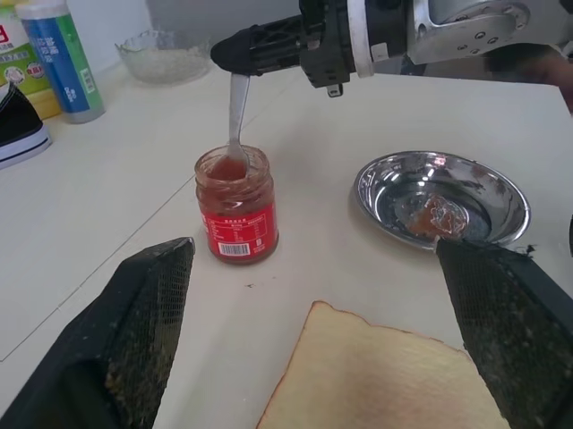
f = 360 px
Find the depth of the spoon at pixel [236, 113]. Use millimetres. approximately 267 mm
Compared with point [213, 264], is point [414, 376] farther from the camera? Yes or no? no
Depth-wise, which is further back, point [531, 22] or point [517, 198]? point [517, 198]
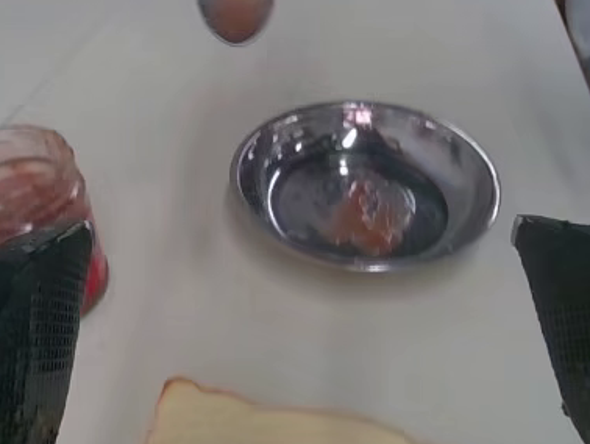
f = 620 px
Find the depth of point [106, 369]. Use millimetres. approximately 264 mm
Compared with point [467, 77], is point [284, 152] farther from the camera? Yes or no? no
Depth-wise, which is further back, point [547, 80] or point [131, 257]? point [547, 80]
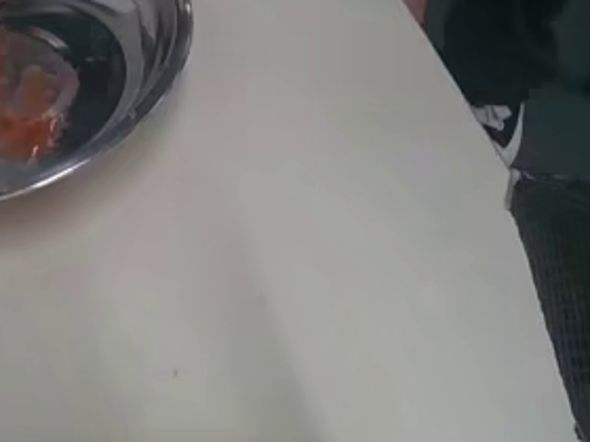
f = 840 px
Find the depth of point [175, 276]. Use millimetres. approximately 224 mm
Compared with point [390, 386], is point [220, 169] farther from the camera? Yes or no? yes
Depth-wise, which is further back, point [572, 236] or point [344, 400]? point [344, 400]
